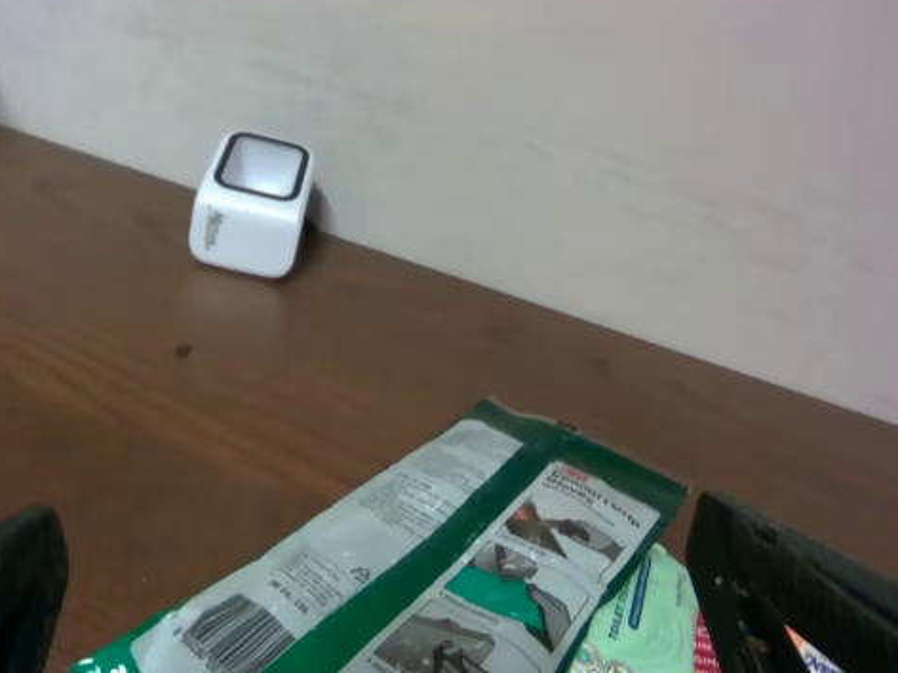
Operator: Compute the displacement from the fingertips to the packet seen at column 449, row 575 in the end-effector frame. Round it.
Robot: right 4 centimetres / down 14 centimetres / forward 13 centimetres
